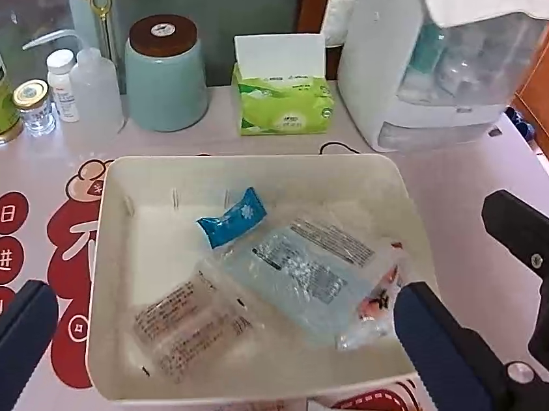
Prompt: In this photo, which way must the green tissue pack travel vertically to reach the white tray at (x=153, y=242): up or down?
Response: Down

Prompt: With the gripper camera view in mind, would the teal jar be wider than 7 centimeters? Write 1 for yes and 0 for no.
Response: 1

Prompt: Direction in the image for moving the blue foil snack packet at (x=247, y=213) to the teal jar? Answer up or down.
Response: Up

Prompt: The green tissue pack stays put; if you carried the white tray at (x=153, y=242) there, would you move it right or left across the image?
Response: Right

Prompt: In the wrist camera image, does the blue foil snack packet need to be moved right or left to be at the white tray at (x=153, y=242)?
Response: Left

